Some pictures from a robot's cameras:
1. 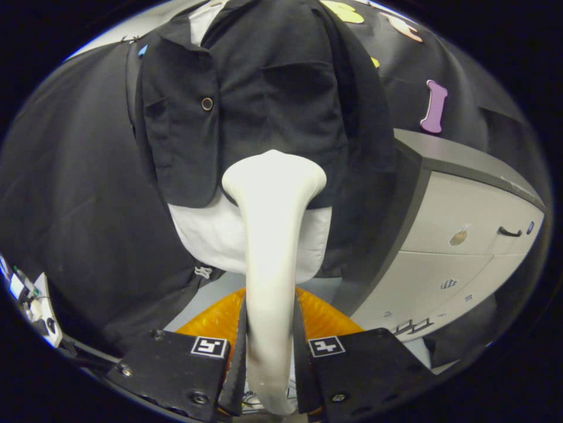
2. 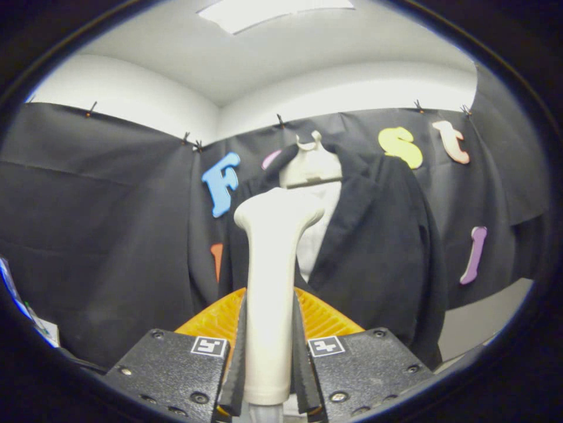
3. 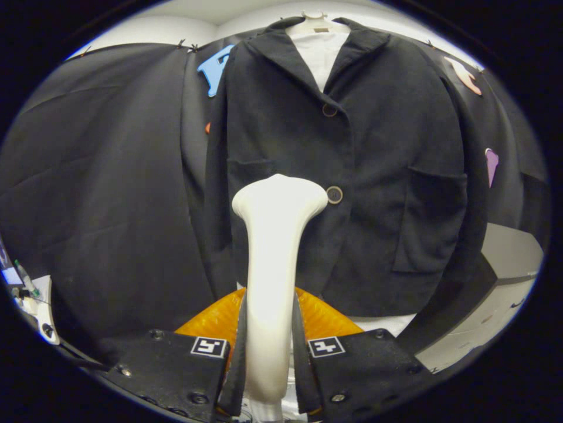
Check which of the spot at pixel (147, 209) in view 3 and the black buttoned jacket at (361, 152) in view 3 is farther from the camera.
spot at pixel (147, 209) in view 3
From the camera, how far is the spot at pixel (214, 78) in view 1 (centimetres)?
20.6
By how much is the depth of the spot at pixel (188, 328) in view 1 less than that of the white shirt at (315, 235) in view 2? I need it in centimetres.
24.6
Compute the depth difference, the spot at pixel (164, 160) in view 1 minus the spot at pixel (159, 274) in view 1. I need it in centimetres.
-77.2
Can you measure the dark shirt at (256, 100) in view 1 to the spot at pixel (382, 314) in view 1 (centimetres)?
63.3
